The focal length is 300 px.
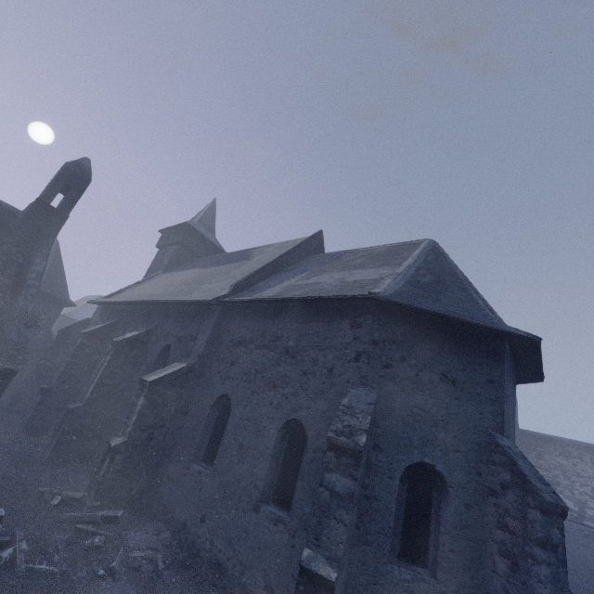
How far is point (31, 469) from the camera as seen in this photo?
9.58 meters

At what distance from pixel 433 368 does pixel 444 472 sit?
2.17 metres

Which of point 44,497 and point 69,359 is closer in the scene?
point 44,497

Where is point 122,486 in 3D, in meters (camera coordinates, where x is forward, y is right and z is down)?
(8.42, -4.96, 5.38)

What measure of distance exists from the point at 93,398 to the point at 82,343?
15.4ft

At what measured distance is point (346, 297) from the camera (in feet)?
24.0

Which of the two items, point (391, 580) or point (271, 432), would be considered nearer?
point (391, 580)

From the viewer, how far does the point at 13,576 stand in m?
5.25

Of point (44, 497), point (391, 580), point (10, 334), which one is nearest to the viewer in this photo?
point (391, 580)

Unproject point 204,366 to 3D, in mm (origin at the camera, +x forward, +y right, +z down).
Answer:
(10477, -3258, 2439)

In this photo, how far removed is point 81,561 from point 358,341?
24.3 feet

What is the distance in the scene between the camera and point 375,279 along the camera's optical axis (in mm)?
8680

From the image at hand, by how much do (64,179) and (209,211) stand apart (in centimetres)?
1323

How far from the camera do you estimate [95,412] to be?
38.1ft

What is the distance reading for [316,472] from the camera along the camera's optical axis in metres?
6.48

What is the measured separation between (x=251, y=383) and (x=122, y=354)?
23.0ft

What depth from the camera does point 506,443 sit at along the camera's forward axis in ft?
20.8

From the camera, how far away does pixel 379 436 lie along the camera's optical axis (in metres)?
6.45

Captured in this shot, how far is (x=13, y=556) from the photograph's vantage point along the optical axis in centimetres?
570

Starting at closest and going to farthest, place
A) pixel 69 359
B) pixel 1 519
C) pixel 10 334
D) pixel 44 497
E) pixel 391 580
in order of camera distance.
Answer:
pixel 391 580 < pixel 1 519 < pixel 44 497 < pixel 10 334 < pixel 69 359

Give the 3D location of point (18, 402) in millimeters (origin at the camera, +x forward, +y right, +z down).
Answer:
(16891, -15861, 5991)

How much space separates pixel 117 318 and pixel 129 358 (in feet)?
16.5

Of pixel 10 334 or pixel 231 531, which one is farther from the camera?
pixel 10 334
